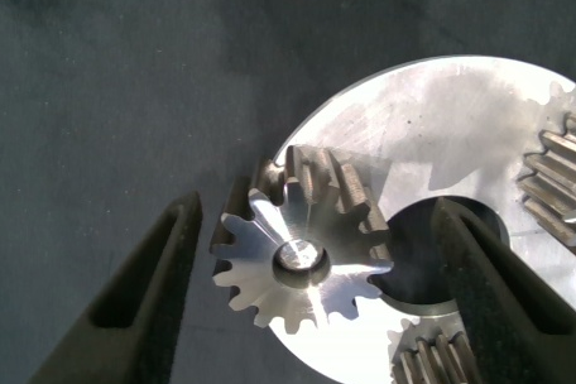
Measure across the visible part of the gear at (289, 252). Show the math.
Real size ≈ 4.5 cm
Endpoints: (235, 287), (370, 202)
Size in the image = √((370 - 235)² + (287 - 202)²) = 160 px
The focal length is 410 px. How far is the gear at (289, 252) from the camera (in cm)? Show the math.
Distance from the camera = focal length × real size / size in the image = 410 × 4.5 / 160 = 11.5 cm
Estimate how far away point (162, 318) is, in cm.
8.5
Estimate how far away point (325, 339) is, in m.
0.169
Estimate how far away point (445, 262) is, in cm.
11.7
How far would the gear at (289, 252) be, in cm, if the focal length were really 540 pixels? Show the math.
Distance from the camera = focal length × real size / size in the image = 540 × 4.5 / 160 = 15.2 cm
